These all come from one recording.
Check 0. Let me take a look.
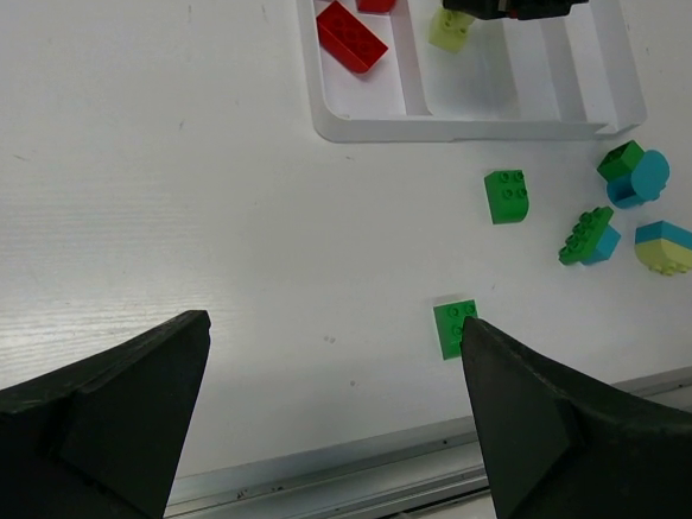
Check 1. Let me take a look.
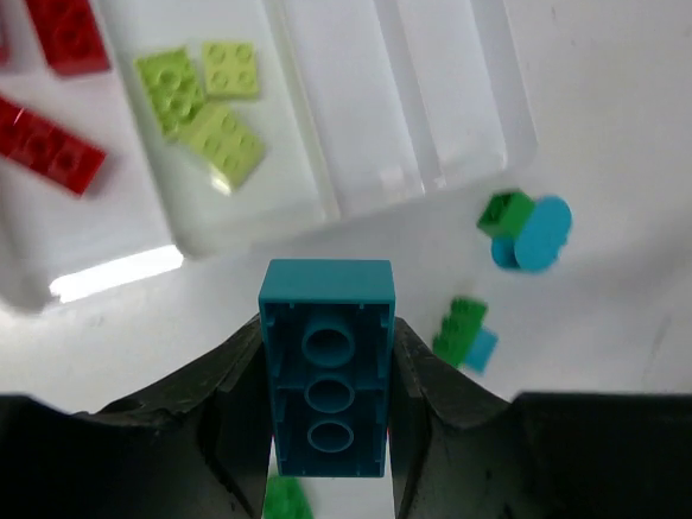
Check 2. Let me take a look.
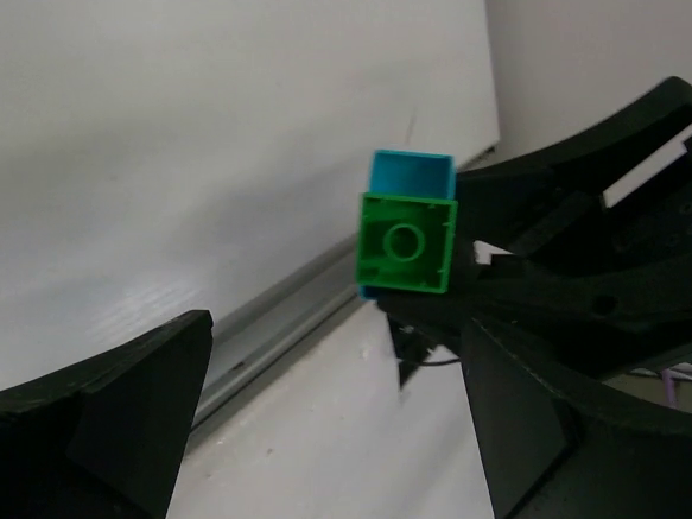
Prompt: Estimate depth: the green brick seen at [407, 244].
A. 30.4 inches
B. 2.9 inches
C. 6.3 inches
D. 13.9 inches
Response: C

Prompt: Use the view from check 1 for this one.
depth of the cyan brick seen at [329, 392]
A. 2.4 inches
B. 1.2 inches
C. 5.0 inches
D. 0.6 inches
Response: C

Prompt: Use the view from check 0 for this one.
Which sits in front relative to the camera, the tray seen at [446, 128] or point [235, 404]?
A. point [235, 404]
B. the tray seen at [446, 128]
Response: A

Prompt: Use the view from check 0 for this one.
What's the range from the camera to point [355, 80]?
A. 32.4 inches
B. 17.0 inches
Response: B

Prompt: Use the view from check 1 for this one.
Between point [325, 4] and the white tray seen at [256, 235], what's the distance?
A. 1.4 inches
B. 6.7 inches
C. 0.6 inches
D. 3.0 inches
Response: B

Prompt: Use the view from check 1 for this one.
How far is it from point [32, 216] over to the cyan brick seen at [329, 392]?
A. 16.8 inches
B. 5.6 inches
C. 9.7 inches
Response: C

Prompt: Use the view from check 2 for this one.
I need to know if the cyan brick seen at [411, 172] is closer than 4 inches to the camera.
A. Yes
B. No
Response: B

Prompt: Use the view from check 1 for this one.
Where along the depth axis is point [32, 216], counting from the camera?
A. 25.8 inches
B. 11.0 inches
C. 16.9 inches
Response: B

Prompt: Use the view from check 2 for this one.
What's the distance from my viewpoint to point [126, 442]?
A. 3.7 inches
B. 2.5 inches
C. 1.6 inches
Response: A

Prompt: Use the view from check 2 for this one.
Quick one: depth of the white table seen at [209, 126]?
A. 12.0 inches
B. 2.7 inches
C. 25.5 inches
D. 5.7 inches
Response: A

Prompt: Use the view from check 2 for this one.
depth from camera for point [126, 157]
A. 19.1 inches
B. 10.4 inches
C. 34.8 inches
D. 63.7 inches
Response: B

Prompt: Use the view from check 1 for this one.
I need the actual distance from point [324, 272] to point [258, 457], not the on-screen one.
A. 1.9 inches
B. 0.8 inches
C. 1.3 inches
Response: A

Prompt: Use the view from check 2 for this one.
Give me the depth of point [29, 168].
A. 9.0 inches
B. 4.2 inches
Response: A

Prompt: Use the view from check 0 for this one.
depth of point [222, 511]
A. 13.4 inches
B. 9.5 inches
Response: A

